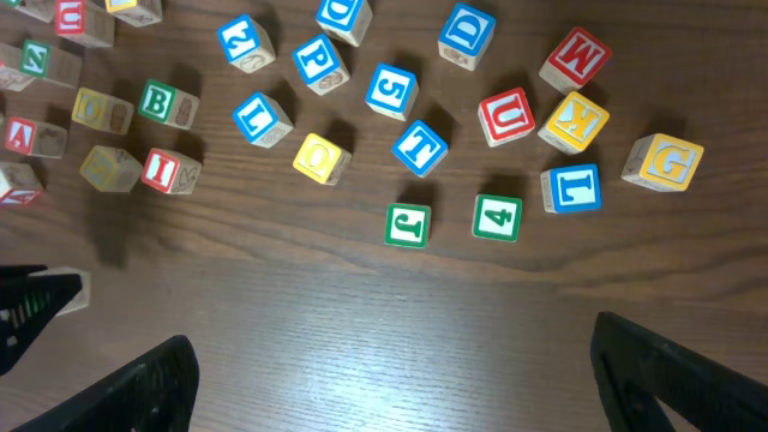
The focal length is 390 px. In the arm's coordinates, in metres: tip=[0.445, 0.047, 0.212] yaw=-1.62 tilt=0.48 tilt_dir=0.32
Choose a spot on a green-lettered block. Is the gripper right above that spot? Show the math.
Green-lettered block: pixel (409, 216)
Going straight down, the gripper lands at: (431, 263)
Offset right in the image ≈ -0.014 m
Offset up in the image ≈ 0.036 m
Image right, in the arm's axes = (cos(yaw), sin(yaw)) = (cos(-1.62), sin(-1.62)) = (-0.049, -0.999)
Image up, in the arm's axes = (-sin(yaw), cos(yaw)) = (0.999, -0.049)
Move = offset right × image right + offset up × image up = -0.014 × (-0.049, -0.999) + 0.036 × (0.999, -0.049) = (0.037, 0.012) m
Goal = tip + move = (0.445, 0.047) + (0.037, 0.012) = (0.482, 0.059) m
Length of the move = √(0.037² + 0.012²) = 0.039 m
Lined up (within 0.02 m)? 0.039 ≥ 0.02, so no
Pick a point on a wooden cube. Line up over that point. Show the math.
Wooden cube: pixel (321, 161)
Going straight down, the gripper lands at: (431, 263)
Offset right in the image ≈ -0.081 m
Offset up in the image ≈ 0.077 m
Image right, in the arm's axes = (cos(yaw), sin(yaw)) = (cos(-1.62), sin(-1.62)) = (-0.049, -0.999)
Image up, in the arm's axes = (-sin(yaw), cos(yaw)) = (0.999, -0.049)
Move = offset right × image right + offset up × image up = -0.081 × (-0.049, -0.999) + 0.077 × (0.999, -0.049) = (0.081, 0.077) m
Goal = tip + move = (0.445, 0.047) + (0.081, 0.077) = (0.526, 0.124) m
Length of the move = √(0.081² + 0.077²) = 0.112 m
Lined up already (within 0.02 m)? 0.112 ≥ 0.02, so no
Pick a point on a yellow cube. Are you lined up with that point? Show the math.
Yellow cube: pixel (574, 125)
Going straight down, the gripper lands at: (431, 263)
Offset right in the image ≈ 0.097 m
Offset up in the image ≈ 0.099 m
Image right, in the arm's axes = (cos(yaw), sin(yaw)) = (cos(-1.62), sin(-1.62)) = (-0.049, -0.999)
Image up, in the arm's axes = (-sin(yaw), cos(yaw)) = (0.999, -0.049)
Move = offset right × image right + offset up × image up = 0.097 × (-0.049, -0.999) + 0.099 × (0.999, -0.049) = (0.094, -0.102) m
Goal = tip + move = (0.445, 0.047) + (0.094, -0.102) = (0.539, -0.055) m
Length of the move = √(0.094² + (-0.102)²) = 0.139 m
Lined up (within 0.02 m)? 0.139 ≥ 0.02, so no
